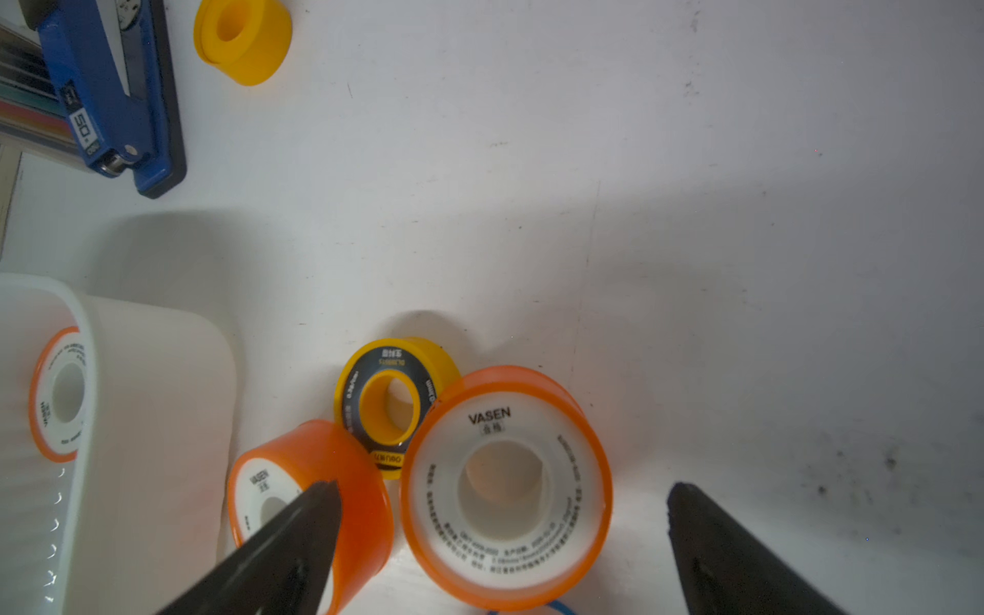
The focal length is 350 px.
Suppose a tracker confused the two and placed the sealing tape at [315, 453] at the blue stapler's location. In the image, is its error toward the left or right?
left
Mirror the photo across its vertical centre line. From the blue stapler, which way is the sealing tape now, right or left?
left
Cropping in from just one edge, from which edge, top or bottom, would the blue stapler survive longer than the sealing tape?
bottom
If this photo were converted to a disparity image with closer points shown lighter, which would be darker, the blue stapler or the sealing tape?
the blue stapler
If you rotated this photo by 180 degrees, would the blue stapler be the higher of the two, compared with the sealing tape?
no
